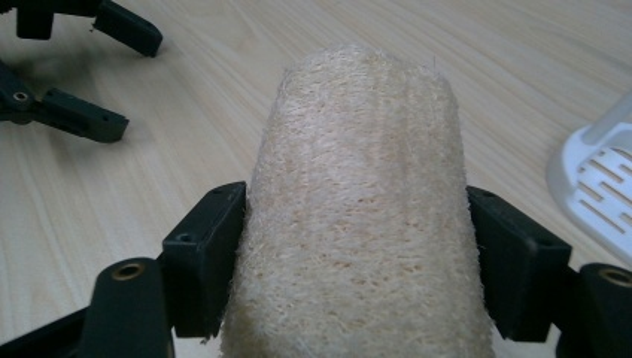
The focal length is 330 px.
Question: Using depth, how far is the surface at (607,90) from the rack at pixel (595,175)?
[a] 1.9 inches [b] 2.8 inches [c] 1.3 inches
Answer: [b] 2.8 inches

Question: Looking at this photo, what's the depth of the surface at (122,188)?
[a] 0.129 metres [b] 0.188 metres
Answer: [b] 0.188 metres

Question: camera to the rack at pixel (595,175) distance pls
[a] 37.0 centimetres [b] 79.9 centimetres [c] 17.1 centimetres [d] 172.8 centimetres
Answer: [c] 17.1 centimetres

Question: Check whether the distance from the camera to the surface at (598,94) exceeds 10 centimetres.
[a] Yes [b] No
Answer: [a] Yes

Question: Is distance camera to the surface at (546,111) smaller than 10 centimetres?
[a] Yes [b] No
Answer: [b] No

